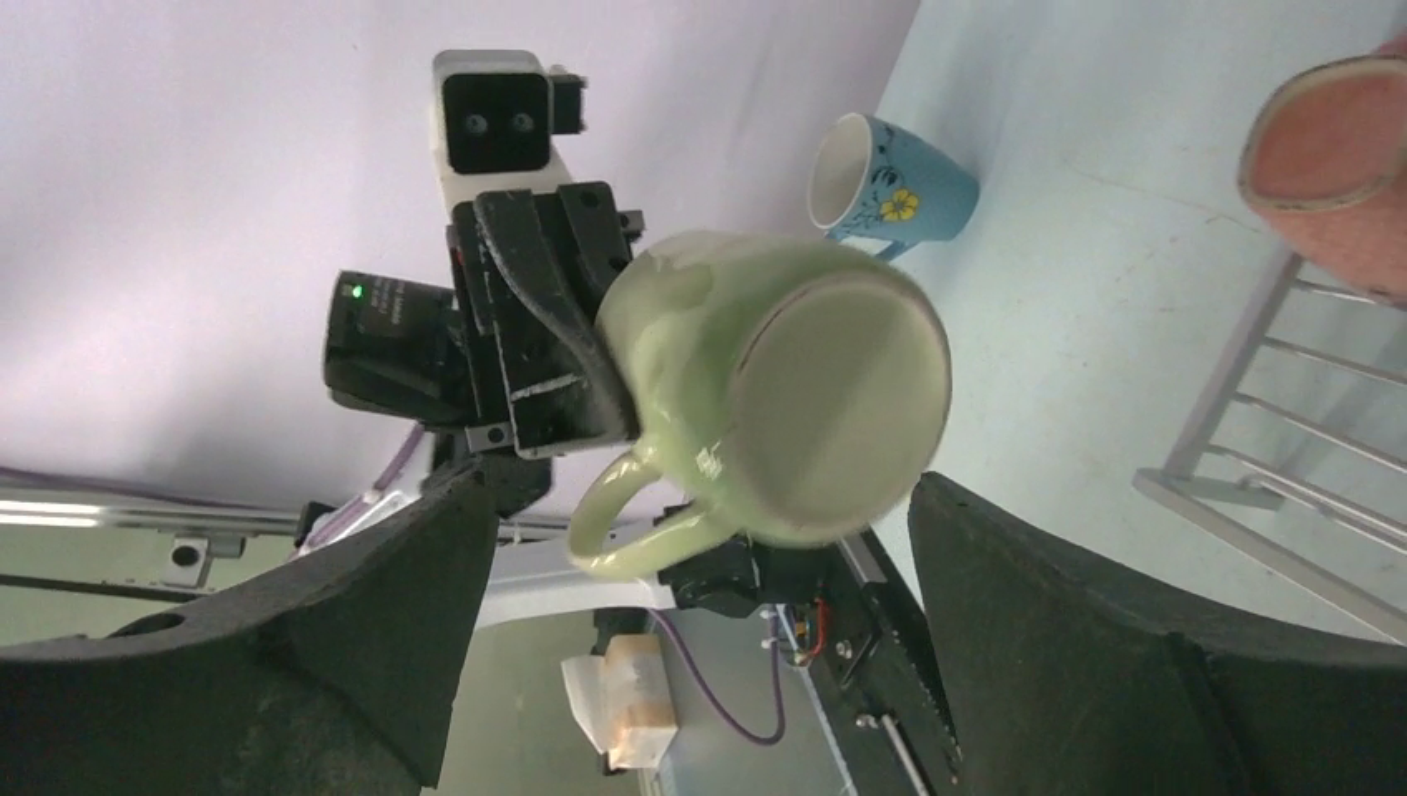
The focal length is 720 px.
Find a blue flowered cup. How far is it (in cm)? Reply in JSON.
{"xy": [891, 191], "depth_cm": 47.8}
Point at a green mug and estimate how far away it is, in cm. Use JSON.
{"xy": [774, 335], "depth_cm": 16.8}
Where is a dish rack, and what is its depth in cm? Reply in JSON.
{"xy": [1258, 493], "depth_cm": 31.8}
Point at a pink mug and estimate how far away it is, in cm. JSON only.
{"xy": [1321, 181], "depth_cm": 19.5}
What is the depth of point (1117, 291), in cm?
40.2
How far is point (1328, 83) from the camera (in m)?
0.197
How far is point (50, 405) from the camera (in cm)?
71.0
